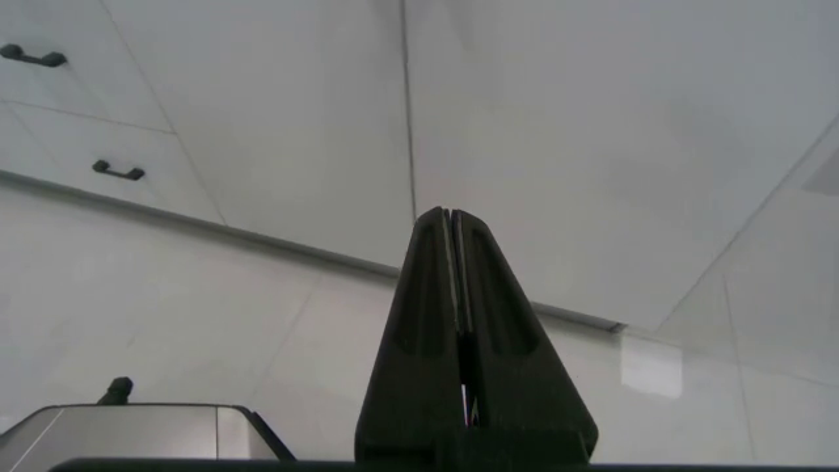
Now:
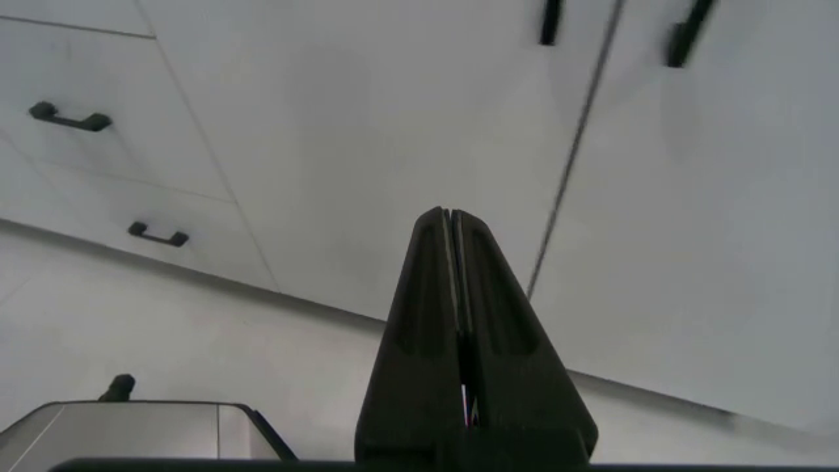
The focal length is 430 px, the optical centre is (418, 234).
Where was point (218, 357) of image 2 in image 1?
[172, 284]
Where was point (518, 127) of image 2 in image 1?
[375, 48]
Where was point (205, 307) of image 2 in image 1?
[164, 244]
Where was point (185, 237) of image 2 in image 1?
[141, 173]
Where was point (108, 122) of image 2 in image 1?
[63, 60]
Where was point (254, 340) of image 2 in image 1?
[206, 270]
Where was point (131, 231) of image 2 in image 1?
[96, 168]
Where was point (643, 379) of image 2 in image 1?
[537, 299]
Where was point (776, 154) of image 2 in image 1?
[566, 62]
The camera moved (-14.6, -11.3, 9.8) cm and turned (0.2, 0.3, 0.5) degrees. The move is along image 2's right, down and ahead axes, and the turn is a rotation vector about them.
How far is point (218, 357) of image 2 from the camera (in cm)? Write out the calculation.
In image 1: (172, 284)
Lens distortion: small
Corrected for the turn = (172, 284) rotated by (-0.2, -0.3, -0.5) degrees = (169, 288)
Disparity in y = 288 - 357 = -69 px
Pixels from centre = 288 - 234 = 54 px
Depth = (focal length · move down - pixels from centre · move ahead) / disparity = (430 · (-11.3) - 54 · 9.8) / (-69) = (-4859 - 529.2) / (-69) = -5388.2 / (-69) = 78.1 cm
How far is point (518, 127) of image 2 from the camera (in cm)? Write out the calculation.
In image 1: (375, 48)
Lens distortion: small
Corrected for the turn = (375, 48) rotated by (-0.2, -0.3, -0.5) degrees = (371, 50)
Disparity in x = 371 - 518 = -147 px
Pixels from centre = 371 - 418 = -47 px
Depth = (focal length · move right - pixels from centre · move ahead) / disparity = (430 · (-14.6) - (-47) · 9.8) / (-147) = (-6278 - (-460.6)) / (-147) = -5817.4 / (-147) = 39.6 cm
